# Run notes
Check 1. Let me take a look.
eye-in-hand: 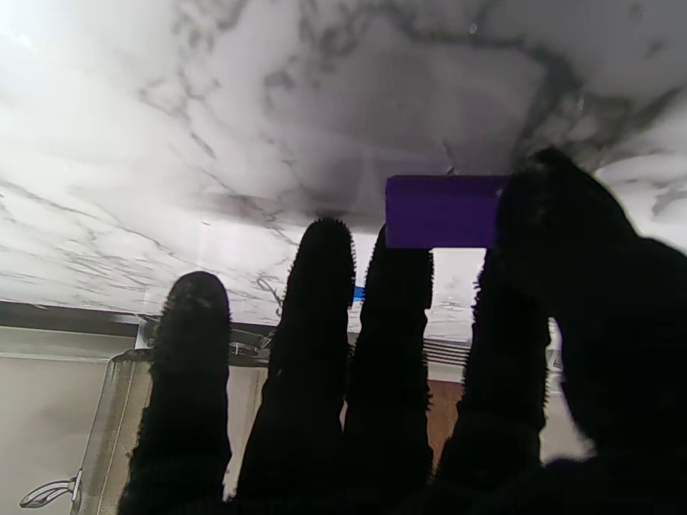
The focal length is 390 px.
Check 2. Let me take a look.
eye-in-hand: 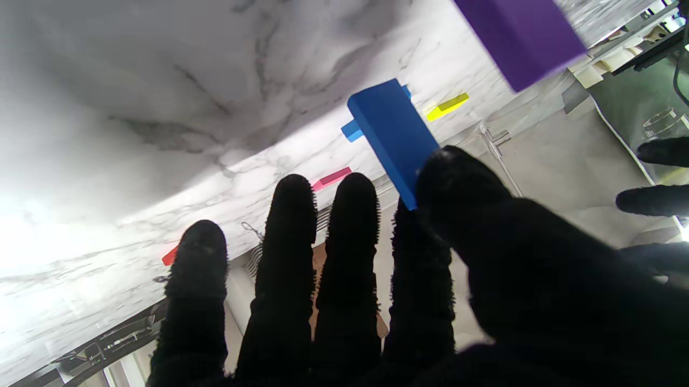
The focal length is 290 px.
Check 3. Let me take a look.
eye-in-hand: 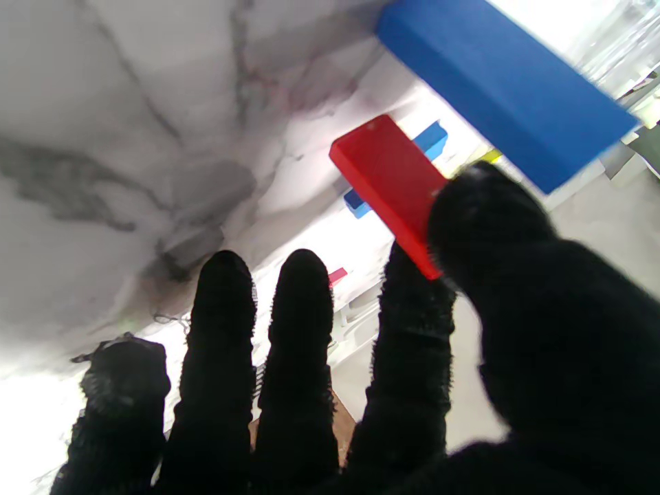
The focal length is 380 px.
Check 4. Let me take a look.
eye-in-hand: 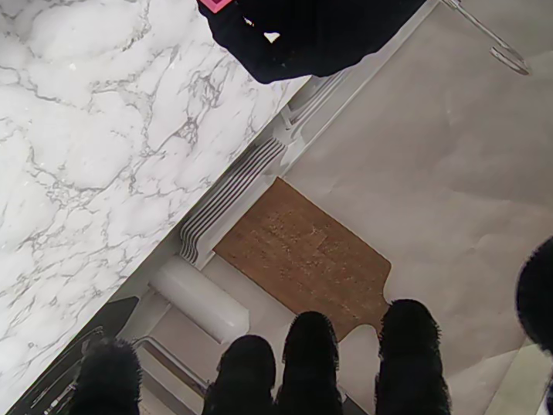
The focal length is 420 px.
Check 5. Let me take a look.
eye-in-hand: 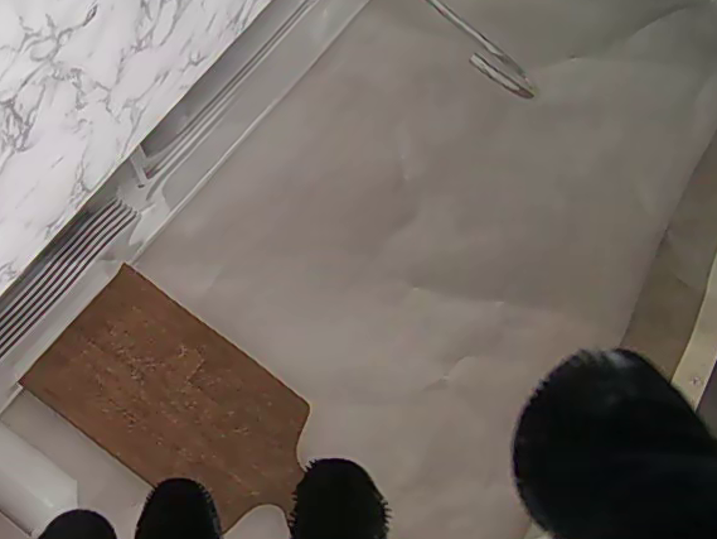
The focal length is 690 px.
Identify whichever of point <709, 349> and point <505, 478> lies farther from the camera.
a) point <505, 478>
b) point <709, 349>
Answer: b
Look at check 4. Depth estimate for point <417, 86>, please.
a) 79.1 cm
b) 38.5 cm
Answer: a
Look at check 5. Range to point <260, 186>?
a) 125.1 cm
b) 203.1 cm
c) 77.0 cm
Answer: c
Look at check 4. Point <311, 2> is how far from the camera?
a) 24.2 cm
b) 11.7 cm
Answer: a
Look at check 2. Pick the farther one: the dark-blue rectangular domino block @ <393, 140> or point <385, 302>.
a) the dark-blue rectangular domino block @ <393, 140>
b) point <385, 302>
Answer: b
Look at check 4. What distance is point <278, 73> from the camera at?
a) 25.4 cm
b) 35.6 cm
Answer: a
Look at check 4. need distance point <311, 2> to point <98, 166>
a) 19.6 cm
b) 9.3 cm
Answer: a
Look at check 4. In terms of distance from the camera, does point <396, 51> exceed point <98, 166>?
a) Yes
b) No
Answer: a
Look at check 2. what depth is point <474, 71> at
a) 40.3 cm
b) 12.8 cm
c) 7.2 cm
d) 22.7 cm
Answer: d
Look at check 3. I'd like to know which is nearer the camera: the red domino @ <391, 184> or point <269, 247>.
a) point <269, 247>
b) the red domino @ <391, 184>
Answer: b
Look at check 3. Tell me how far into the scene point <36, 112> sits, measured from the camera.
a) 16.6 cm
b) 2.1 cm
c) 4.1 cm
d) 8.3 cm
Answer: c
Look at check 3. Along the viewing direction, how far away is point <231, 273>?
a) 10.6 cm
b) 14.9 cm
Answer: a
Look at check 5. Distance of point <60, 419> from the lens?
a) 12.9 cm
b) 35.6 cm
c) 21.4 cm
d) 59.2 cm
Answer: d
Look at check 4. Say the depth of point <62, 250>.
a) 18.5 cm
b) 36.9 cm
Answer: b
